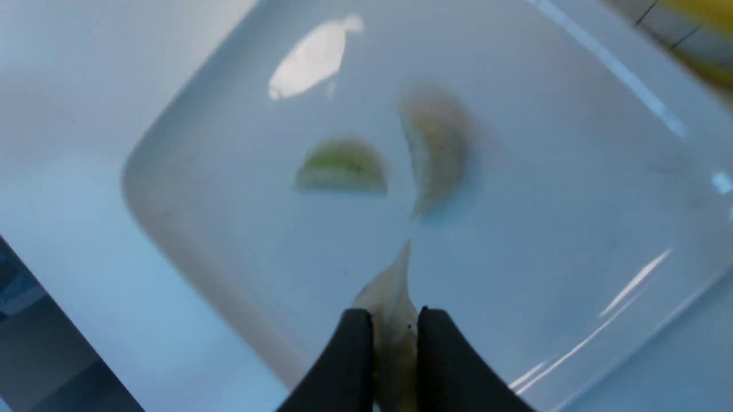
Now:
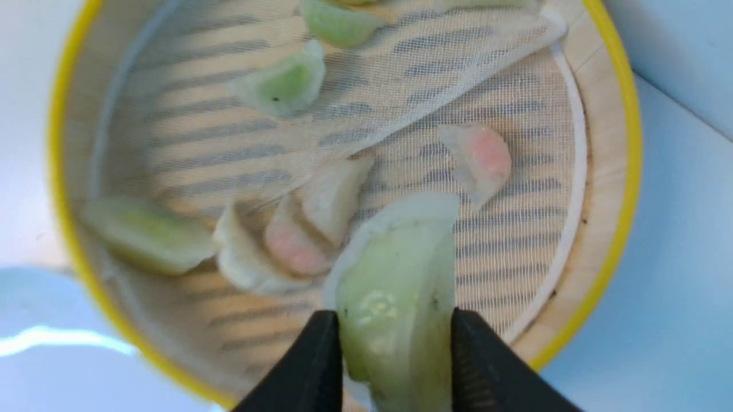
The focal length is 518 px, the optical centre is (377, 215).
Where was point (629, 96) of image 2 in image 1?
out of view
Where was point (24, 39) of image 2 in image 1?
out of view
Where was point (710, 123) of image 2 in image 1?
out of view
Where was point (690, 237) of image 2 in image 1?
out of view
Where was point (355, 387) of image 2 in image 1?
moved
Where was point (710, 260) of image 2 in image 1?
out of view
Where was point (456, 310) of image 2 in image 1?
on the gripper
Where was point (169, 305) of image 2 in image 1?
out of view
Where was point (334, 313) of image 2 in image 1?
on the gripper
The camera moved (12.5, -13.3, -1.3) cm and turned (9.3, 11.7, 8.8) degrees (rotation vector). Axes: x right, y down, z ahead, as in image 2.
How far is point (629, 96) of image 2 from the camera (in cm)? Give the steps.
Same point in image 1: out of view, so can't triangulate
Estimated depth ≈ 22.0 cm
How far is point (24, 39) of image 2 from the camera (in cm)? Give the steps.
Same point in image 1: out of view, so can't triangulate
Estimated depth ≈ 30.2 cm
